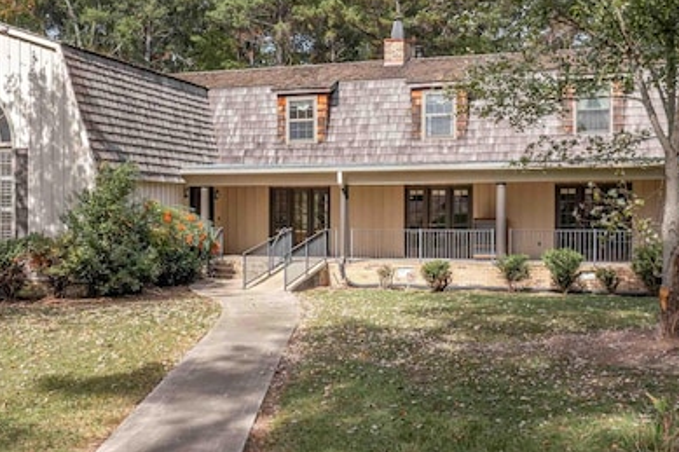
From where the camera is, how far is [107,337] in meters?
10.1

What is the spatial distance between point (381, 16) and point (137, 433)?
33129 mm

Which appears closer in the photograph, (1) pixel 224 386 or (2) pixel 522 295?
(1) pixel 224 386

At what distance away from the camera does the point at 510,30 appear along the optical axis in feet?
33.9

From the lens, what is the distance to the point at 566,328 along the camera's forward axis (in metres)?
11.3

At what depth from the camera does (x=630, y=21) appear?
8.79 m

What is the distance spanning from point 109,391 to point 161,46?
3611cm

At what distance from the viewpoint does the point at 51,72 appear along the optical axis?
599 inches

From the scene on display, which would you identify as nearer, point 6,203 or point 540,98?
point 540,98

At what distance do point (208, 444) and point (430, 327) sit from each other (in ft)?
20.1

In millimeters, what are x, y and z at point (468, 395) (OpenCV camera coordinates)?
(1287, 1711, 7494)

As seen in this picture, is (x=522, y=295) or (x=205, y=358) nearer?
(x=205, y=358)

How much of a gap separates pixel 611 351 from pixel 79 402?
6354mm

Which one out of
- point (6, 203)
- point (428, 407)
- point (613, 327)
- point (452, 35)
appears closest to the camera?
point (428, 407)

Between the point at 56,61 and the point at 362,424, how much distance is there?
12.0 metres

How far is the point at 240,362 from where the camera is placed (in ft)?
29.0

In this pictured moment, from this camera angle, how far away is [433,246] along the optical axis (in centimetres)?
2044

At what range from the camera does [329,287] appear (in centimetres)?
1840

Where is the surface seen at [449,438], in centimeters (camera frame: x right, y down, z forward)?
(90, 178, 617)

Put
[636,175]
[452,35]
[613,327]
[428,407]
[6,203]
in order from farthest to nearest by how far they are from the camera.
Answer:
[452,35]
[636,175]
[6,203]
[613,327]
[428,407]

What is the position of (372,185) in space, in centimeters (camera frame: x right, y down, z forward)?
(95, -120, 2156)

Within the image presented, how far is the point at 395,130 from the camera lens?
68.3 feet

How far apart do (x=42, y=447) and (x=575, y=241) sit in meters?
16.5
